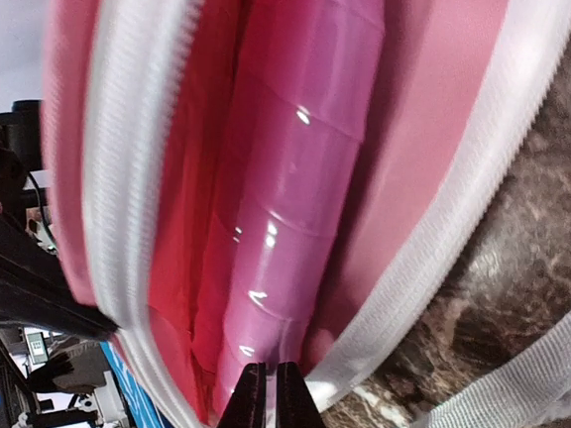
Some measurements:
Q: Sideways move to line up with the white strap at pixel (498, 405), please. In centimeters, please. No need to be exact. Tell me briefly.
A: Around 6 cm to the right.
